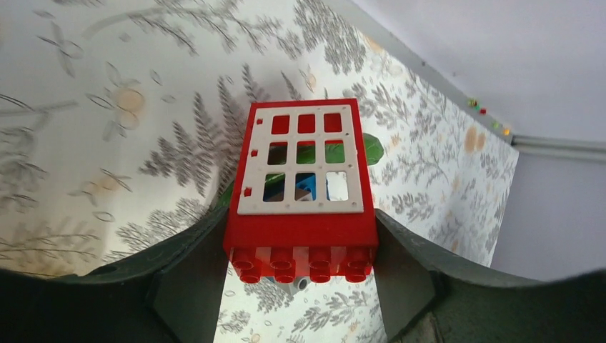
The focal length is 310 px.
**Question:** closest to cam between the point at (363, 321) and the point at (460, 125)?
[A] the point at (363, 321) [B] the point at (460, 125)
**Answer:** [A] the point at (363, 321)

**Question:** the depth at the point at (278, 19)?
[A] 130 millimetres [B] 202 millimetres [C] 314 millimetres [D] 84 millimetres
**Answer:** [B] 202 millimetres

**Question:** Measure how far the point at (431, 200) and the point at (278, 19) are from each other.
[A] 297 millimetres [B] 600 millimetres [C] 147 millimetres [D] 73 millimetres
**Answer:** [A] 297 millimetres

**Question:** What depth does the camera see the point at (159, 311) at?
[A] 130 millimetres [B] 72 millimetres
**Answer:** [B] 72 millimetres

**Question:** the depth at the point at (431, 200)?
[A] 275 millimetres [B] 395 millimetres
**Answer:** [B] 395 millimetres

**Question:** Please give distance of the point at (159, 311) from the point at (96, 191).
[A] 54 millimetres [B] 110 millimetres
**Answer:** [B] 110 millimetres

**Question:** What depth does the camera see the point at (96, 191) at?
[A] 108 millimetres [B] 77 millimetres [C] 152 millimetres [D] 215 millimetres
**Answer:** [C] 152 millimetres

